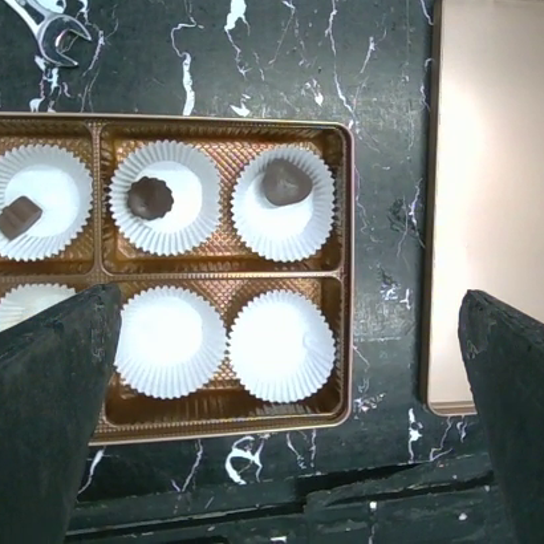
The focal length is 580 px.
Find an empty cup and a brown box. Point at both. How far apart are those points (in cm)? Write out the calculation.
Empty cup: pixel (281, 342), depth ≈ 39.2 cm
Brown box: pixel (344, 292), depth ≈ 37.8 cm
Offset across the image ≈ 5.5 cm
Depth offset = 39.2 - 37.8 = 1.4 cm
Distance = √(offset across the image² + depth offset²) = √(5.5² + 1.4²) = 5.7 cm
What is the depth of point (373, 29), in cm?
41.8
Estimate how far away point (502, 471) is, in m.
0.118
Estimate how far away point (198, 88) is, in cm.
40.0
